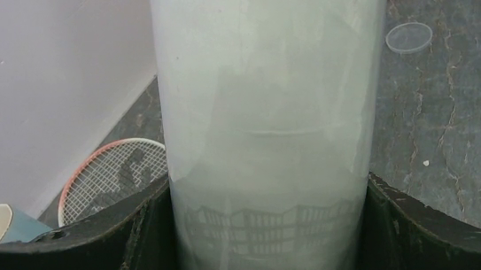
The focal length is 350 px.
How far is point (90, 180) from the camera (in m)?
0.580
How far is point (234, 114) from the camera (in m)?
0.082
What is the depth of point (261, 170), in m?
0.086
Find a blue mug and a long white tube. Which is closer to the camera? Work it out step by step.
Blue mug: at (8, 225), depth: about 41.1 cm
Long white tube: at (267, 2), depth: about 7.4 cm
Comparison: 7.4 < 41.1
Closer to the camera: long white tube
